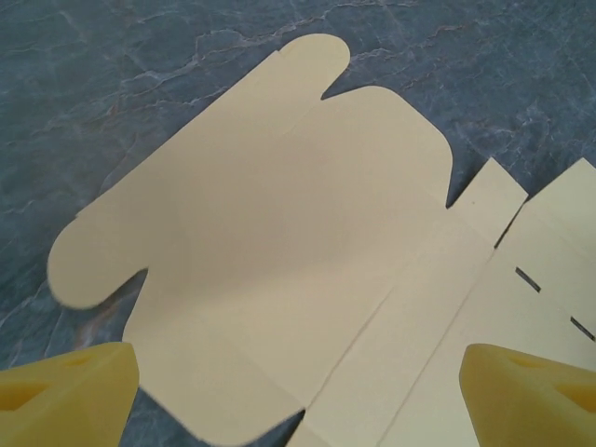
Prompt: Has the sheet at column 279, row 251 got more than 30 cm of space between it and the camera? (Y/N)
Response: N.

Prompt: how far away is the spot at pixel column 434, row 399 from the sheet at column 279, row 251
(in centimeters)
Response: 11.3 cm.

Prompt: Measured from the camera, is the spot at pixel column 434, row 399 farther than the spot at pixel column 96, row 401? (Y/N)
Response: Y.

Prompt: Is the distance from the camera to the spot at pixel column 287, row 33 smaller than the distance from the camera to the spot at pixel column 111, row 326? (Y/N)
Response: N.

